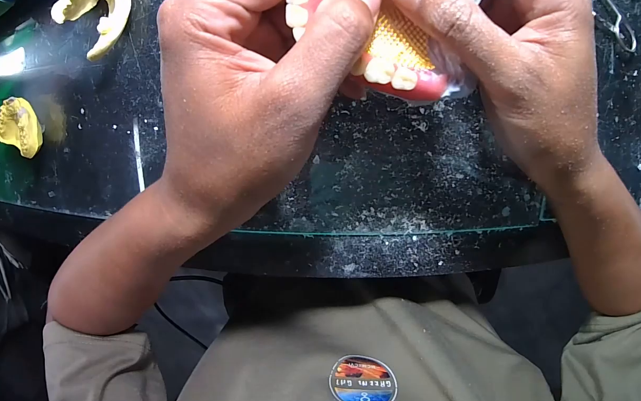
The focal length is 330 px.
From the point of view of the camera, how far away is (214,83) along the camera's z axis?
9.0 cm

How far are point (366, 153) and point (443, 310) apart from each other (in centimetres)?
18.1

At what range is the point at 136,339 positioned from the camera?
0.693ft

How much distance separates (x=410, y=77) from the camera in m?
0.106

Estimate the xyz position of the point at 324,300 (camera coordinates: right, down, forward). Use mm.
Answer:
(3, 97, 302)

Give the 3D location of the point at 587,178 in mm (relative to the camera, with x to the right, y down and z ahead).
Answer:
(122, -6, 111)

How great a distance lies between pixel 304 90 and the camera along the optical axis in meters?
0.087

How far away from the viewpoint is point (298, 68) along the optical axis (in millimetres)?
86

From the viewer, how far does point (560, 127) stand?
0.307 ft

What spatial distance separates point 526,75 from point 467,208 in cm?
12.2

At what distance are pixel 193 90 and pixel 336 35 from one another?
0.046m

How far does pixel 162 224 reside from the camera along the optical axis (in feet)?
0.413

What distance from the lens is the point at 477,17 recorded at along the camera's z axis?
85 millimetres

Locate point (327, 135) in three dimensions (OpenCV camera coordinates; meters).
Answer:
(0.004, -0.038, 0.185)

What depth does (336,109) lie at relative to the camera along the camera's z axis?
0.591 feet
